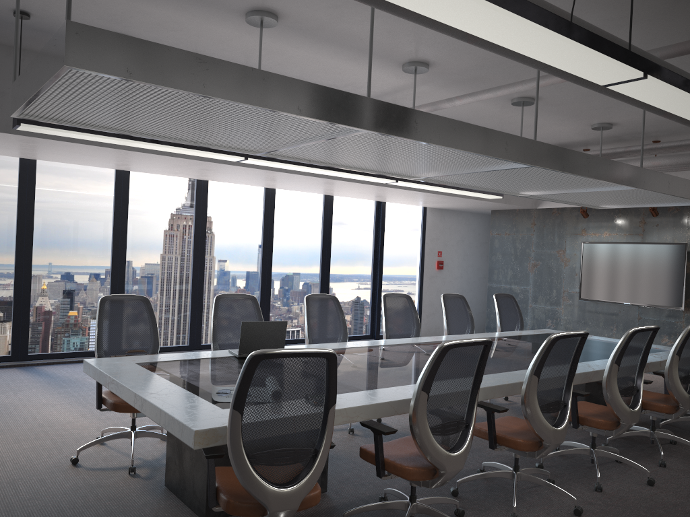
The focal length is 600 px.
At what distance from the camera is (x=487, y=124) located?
25.5 ft

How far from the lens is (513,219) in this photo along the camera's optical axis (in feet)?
35.9

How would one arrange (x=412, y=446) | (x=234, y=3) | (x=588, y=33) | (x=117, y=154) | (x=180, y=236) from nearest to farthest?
(x=588, y=33)
(x=412, y=446)
(x=234, y=3)
(x=117, y=154)
(x=180, y=236)

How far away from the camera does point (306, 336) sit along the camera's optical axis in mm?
5620

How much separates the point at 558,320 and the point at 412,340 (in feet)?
17.1

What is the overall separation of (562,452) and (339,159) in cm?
283

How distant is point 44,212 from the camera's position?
7.53 meters

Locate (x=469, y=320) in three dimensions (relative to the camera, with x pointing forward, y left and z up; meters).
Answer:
(7.02, -1.46, -0.73)

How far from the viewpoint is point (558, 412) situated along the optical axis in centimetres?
390

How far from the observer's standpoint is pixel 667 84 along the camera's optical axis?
2.91 metres

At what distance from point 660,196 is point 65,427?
6043mm

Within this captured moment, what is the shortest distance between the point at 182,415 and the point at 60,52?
1724mm

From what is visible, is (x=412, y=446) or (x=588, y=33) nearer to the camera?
(x=588, y=33)

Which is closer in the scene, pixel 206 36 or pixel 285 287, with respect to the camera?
pixel 206 36

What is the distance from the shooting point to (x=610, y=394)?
4.22m

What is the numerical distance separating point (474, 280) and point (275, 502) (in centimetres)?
1033

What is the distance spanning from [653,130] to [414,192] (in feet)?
10.6

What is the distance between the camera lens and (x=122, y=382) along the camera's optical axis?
3523mm

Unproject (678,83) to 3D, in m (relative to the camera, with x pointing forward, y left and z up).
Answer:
(2.98, -1.66, 0.88)

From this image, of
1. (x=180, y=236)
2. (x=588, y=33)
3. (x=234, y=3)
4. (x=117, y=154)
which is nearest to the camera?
(x=588, y=33)

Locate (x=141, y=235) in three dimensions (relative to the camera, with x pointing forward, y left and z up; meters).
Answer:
(8.29, 2.82, 0.32)

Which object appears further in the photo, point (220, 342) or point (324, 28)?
point (220, 342)

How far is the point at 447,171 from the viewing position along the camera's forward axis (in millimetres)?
5088
